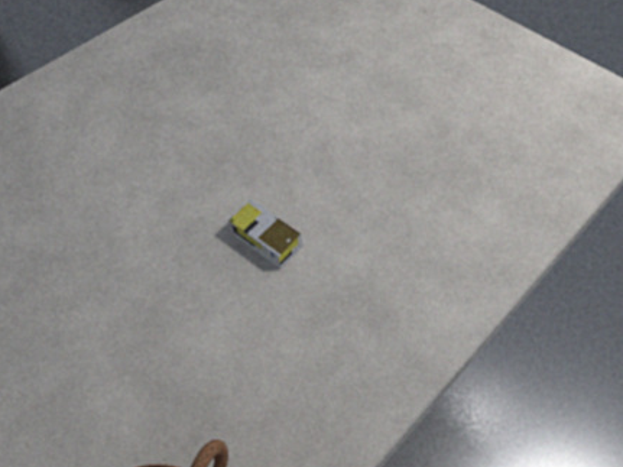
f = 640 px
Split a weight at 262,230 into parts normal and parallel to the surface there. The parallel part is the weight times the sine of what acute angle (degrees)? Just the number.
0
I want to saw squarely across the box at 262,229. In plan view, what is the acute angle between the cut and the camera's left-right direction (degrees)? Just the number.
45
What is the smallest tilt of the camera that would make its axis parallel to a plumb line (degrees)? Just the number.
33
